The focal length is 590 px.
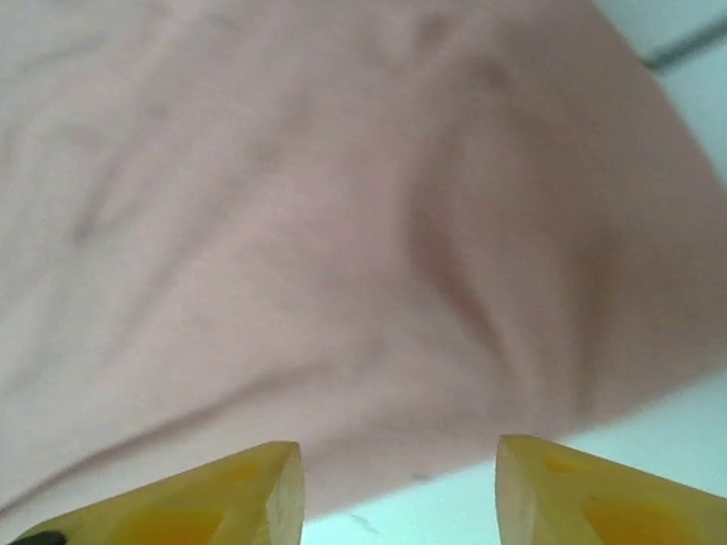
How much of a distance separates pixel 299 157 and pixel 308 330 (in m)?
0.06

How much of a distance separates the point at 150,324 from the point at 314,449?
8.3 centimetres

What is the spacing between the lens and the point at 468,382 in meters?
0.15

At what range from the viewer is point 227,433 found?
196mm

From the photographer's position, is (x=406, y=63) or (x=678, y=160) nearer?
(x=678, y=160)

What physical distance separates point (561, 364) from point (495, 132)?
0.06 meters

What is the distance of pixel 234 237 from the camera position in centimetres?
20.2

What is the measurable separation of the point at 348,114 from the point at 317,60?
24 millimetres

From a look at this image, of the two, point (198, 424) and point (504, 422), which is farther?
point (198, 424)

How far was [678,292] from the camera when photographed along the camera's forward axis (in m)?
0.13

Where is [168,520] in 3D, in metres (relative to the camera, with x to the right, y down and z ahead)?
(-0.023, 0.030, 0.073)

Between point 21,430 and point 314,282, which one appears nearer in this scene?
point 314,282

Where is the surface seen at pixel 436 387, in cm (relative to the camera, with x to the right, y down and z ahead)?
(2.0, 3.1, 15.9)

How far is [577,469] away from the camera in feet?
0.25

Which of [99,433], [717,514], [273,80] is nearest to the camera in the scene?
[717,514]

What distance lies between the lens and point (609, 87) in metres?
0.14

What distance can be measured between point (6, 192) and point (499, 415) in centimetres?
24.7

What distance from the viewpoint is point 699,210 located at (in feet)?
0.43

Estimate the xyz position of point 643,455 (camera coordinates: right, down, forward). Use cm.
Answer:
(6.4, 4.2, 13.3)

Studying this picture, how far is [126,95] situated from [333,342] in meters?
0.14

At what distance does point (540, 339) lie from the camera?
146 mm

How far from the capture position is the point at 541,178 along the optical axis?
0.490 ft

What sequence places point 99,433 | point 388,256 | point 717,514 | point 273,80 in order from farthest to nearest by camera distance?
point 99,433 > point 273,80 > point 388,256 > point 717,514
